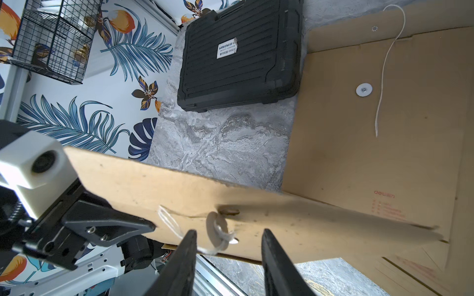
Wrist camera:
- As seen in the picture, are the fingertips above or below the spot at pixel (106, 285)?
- Above.
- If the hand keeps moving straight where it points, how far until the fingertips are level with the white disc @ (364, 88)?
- 26.7 cm.
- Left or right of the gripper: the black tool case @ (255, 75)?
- Right.
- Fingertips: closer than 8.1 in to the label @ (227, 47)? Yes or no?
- No.
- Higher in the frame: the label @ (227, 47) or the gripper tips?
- The label @ (227, 47).
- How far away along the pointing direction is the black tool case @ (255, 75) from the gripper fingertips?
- 33.9 cm.
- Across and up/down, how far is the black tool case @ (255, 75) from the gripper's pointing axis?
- Right 5.6 cm; up 5.1 cm.
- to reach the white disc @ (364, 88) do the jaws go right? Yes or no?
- Yes.
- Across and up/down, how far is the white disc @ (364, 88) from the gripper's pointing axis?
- Right 25.5 cm; up 3.6 cm.
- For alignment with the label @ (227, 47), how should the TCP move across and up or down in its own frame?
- Left 0.9 cm; up 10.7 cm.
